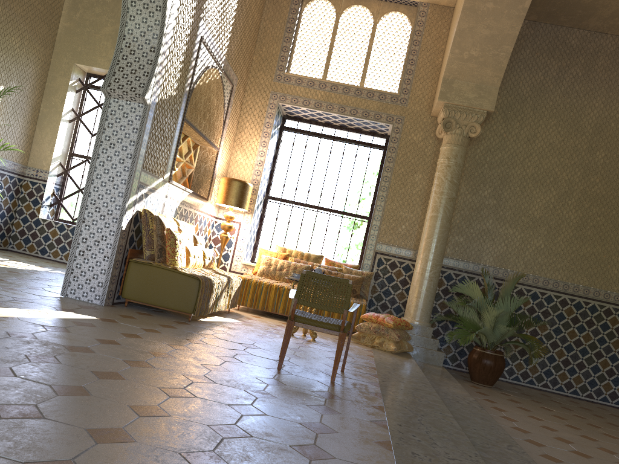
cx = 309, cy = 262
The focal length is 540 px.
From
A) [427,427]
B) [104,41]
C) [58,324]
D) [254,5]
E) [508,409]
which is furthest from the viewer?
[104,41]

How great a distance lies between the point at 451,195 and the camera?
11656mm

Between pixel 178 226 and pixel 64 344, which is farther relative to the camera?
pixel 178 226

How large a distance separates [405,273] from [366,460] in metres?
9.04

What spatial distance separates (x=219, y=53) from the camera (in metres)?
10.7

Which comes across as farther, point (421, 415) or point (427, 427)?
point (421, 415)

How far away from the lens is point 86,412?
3.50 meters

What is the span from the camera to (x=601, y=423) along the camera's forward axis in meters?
9.70

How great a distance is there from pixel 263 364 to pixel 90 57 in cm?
1070

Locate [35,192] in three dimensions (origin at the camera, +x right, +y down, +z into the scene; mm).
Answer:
(-6892, -1747, 13456)

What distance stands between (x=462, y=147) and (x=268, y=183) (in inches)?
195

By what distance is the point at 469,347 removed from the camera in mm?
12401

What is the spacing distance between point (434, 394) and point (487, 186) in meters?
7.06

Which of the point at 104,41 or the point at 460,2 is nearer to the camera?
the point at 460,2

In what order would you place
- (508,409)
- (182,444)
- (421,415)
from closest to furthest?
(182,444) → (421,415) → (508,409)

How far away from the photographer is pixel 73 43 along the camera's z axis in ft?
44.2

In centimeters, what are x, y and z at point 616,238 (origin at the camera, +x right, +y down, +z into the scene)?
(698, -52, 1217)

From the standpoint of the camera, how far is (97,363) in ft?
15.6

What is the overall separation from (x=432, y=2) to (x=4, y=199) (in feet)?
37.0

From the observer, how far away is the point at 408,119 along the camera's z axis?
41.6ft

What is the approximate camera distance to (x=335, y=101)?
1285 cm

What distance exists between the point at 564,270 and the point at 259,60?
875 centimetres

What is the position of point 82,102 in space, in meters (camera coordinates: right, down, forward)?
(-5.96, -4.19, 14.05)
